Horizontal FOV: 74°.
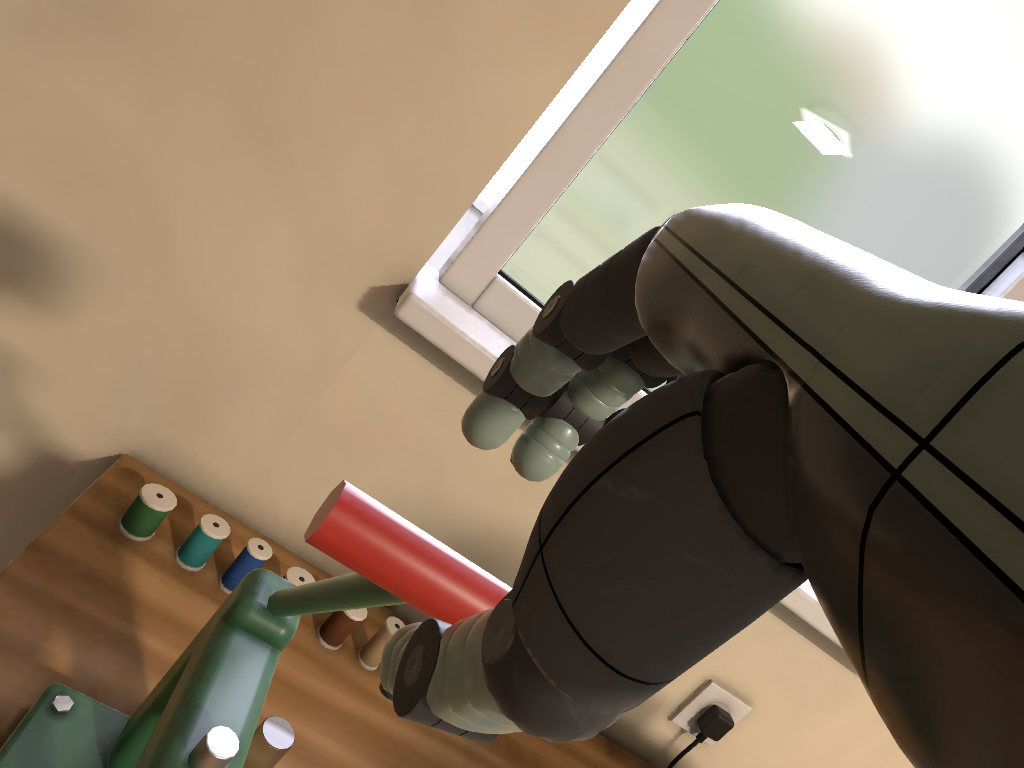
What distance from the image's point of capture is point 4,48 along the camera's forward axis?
0.613m

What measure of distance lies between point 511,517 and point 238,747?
508 mm

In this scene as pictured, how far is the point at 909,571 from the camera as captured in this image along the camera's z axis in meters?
0.065

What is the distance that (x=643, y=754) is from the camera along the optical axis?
970 millimetres

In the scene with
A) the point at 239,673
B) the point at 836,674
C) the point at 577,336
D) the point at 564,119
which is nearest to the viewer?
the point at 577,336

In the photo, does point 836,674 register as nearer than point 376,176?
No

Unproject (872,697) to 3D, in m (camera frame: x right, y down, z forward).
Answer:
(0.040, 0.035, 0.075)

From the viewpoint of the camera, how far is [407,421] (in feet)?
2.520

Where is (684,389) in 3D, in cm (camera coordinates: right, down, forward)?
(2.5, 0.1, 9.7)

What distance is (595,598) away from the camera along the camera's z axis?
0.326 feet

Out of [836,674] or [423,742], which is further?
[836,674]

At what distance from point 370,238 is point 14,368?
0.400 m

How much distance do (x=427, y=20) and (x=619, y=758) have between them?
36.83 inches

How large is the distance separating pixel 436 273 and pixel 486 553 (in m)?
0.354

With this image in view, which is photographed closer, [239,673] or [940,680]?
[940,680]

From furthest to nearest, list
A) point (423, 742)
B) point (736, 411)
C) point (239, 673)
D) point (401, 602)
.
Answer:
point (423, 742) → point (239, 673) → point (401, 602) → point (736, 411)

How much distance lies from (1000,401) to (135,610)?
680mm

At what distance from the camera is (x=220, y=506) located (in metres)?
0.783

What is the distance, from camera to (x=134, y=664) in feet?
1.817

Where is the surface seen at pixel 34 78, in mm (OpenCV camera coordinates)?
(-440, -282, 623)

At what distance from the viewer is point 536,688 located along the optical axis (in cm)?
11.1

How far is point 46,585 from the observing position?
0.557 m

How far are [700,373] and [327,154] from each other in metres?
0.645
